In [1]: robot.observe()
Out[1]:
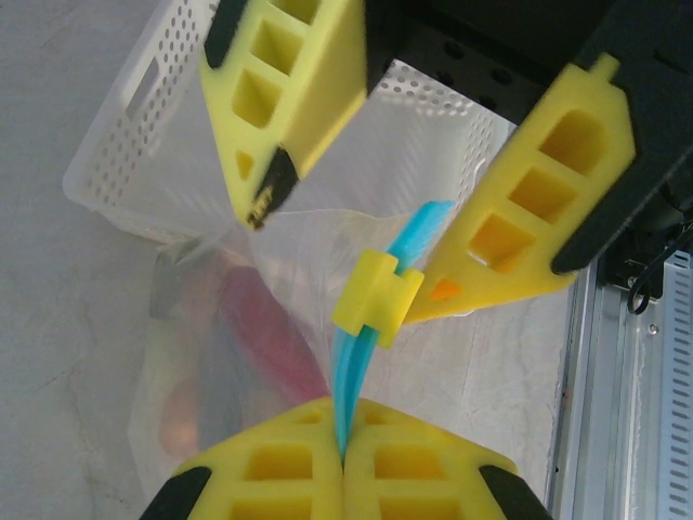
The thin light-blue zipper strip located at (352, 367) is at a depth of 0.068 m.
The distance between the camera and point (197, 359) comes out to 0.366 m.
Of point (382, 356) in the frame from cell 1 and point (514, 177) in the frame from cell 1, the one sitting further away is point (382, 356) in the frame from cell 1.
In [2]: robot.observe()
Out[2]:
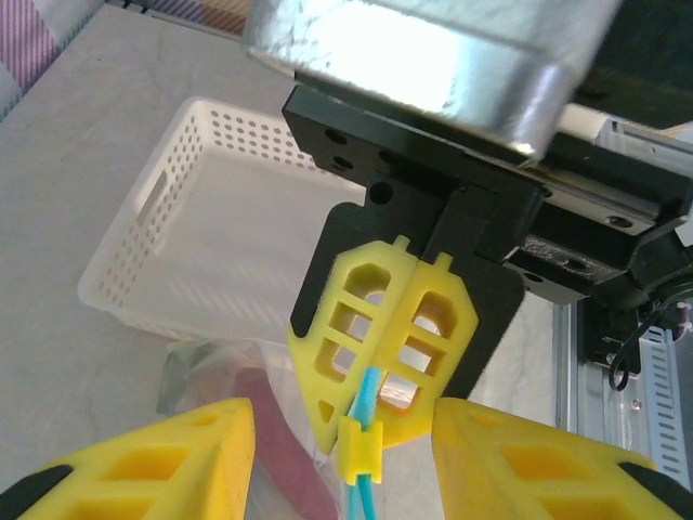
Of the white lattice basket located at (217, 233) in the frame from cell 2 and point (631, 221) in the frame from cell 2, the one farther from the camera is the white lattice basket located at (217, 233) in the frame from cell 2.
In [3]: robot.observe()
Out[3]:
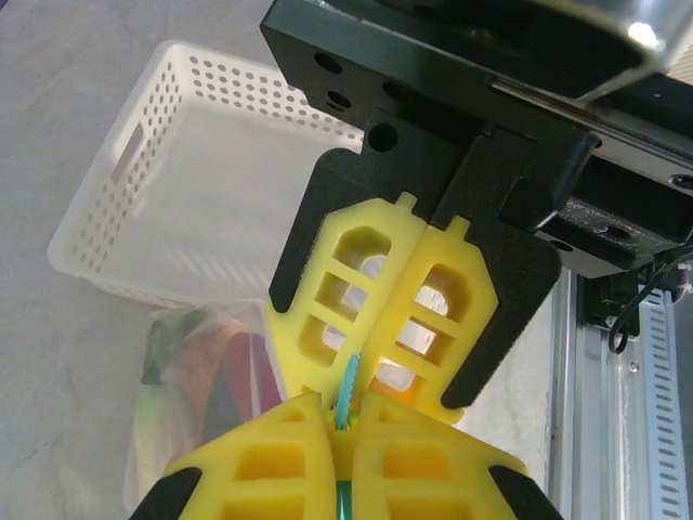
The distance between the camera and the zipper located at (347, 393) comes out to 0.087 m.
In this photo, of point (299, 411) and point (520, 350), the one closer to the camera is point (299, 411).
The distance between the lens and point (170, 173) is 0.451 m.
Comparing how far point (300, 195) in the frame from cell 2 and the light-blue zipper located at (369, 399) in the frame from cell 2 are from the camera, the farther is point (300, 195) in the frame from cell 2.
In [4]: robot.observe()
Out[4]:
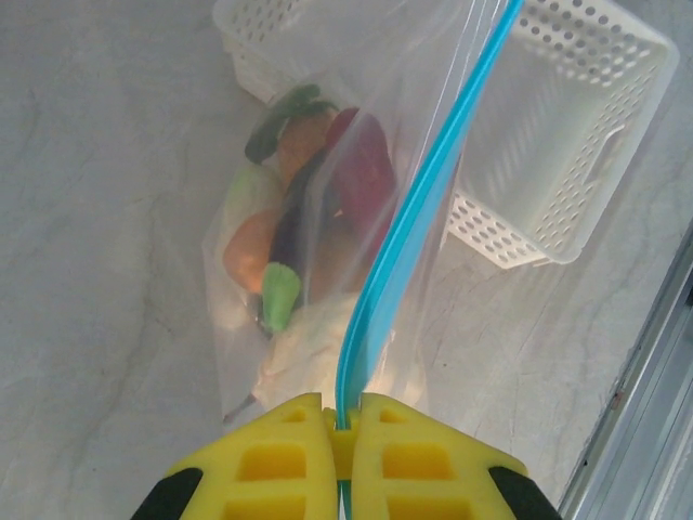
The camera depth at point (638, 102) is 0.378 m.
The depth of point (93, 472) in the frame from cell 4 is 0.317 m.
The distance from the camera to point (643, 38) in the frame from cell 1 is 0.074 m.
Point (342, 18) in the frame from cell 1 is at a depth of 0.089 m.
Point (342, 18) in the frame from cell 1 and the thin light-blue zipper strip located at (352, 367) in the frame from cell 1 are 0.071 m apart.
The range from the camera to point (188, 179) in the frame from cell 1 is 0.423 m.
